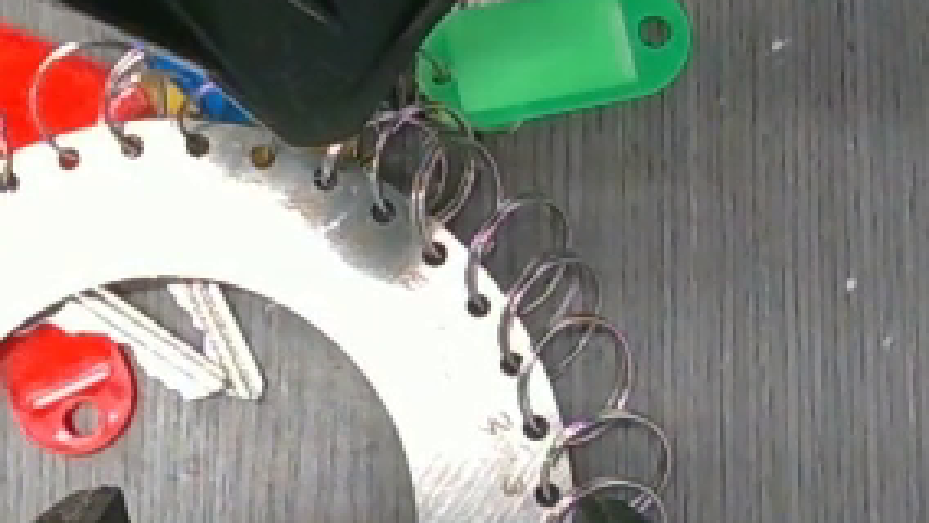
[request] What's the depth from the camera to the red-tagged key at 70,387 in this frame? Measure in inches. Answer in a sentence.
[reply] The z-distance from the camera to the red-tagged key at 70,387 is 9.0 inches.
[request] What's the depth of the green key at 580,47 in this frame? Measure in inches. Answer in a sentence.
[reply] The z-distance from the camera to the green key at 580,47 is 8.9 inches.
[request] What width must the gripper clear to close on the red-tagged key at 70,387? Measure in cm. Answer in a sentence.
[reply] Edge to edge, the red-tagged key at 70,387 spans 2.3 centimetres.
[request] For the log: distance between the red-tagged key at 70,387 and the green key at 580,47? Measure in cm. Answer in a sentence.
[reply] In the real scene, the red-tagged key at 70,387 and the green key at 580,47 are separated by 10.9 centimetres, point to point.
